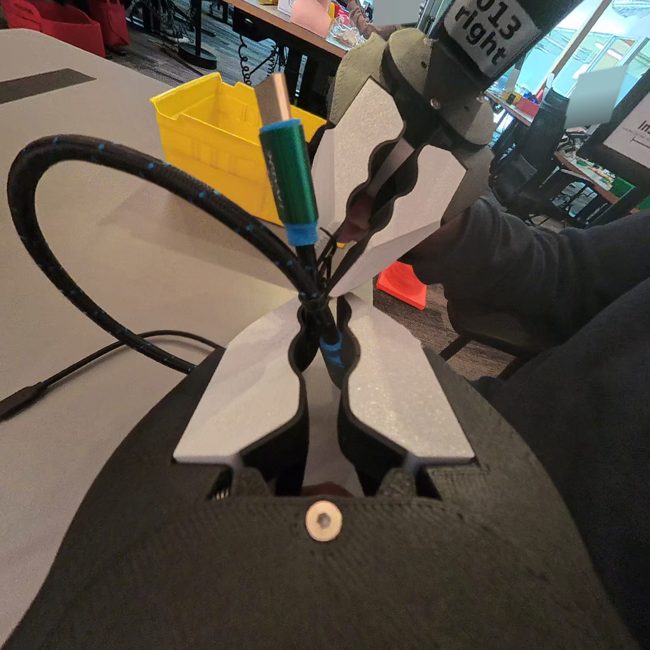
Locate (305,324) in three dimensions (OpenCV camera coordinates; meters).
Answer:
(-0.007, 0.000, 0.113)

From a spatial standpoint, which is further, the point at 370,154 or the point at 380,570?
the point at 370,154

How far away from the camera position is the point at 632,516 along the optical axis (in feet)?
0.607

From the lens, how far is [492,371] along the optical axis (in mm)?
1483

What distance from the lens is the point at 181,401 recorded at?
2.99 inches

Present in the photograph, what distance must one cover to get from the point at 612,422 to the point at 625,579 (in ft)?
0.311

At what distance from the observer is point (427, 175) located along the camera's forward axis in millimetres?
132

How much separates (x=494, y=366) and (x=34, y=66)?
72.69 inches

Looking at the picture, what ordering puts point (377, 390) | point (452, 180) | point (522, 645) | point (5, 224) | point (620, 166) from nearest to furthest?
point (522, 645) < point (377, 390) < point (452, 180) < point (5, 224) < point (620, 166)

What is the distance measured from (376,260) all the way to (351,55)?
0.098m

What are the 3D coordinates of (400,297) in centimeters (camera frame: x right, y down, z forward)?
(41.3, -15.2, 155.9)

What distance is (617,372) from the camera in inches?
8.94

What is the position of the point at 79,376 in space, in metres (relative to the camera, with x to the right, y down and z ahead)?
(-0.192, 0.039, 0.228)

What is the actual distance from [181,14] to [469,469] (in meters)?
5.521

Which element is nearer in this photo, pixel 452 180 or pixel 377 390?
pixel 377 390

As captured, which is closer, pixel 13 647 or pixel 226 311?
pixel 13 647

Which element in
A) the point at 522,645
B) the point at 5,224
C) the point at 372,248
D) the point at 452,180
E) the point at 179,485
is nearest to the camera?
the point at 522,645

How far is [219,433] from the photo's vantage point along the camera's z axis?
0.223 ft

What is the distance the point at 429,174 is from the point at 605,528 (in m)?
0.251

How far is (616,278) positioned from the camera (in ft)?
0.990

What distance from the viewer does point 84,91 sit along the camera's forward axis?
0.496 metres

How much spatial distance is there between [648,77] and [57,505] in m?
0.854

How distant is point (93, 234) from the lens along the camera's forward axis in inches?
12.42
